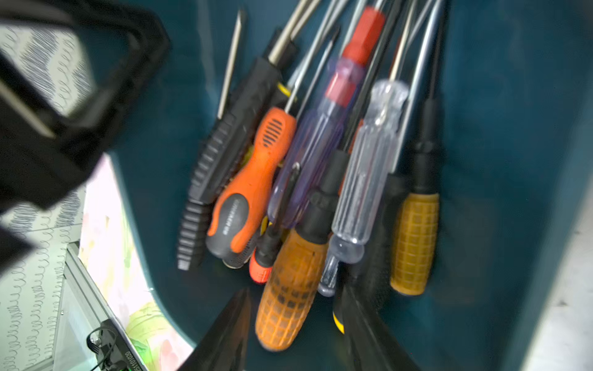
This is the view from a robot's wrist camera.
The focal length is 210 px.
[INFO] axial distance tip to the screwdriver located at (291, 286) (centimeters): 0.5
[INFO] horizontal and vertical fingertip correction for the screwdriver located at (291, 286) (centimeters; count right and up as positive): (-0.2, 0.3)
